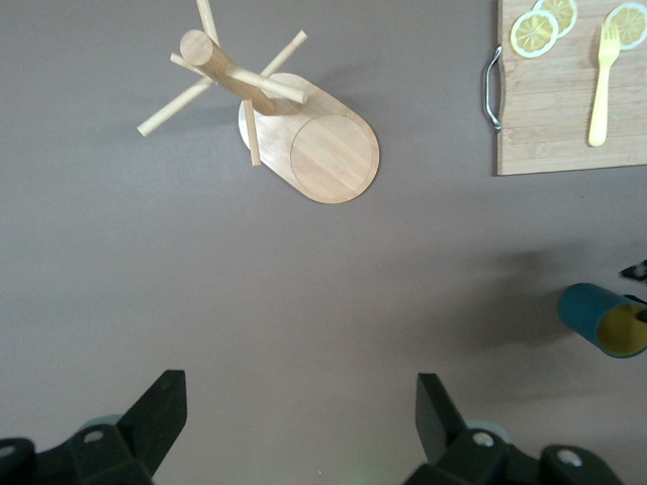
From the lens, the surface at (183,363) is about 0.644 metres away.
From the viewpoint of this photo, the surface at (174,282) is 0.618 metres away.
The distance separating the surface at (174,282) and the surface at (22,263) is roughly 0.243 metres.
The camera's distance to the surface at (22,263) comes out to 0.616 metres.
From the look of it, the surface at (576,229) is 0.591 metres from the camera.
Relative to the camera, the surface at (475,381) sits at a depth of 0.639 metres.
From the look of it, the surface at (533,281) is 0.607 metres from the camera.
The direct distance between the surface at (193,365) and the surface at (183,363) works out to 0.017 metres.
